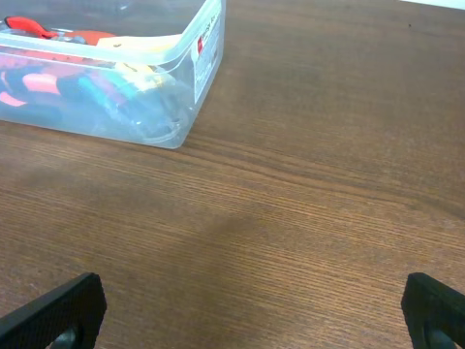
Give the distance from the end effector fingertips to the container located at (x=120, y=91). Report lengths in m. Leave out the unit.
0.186
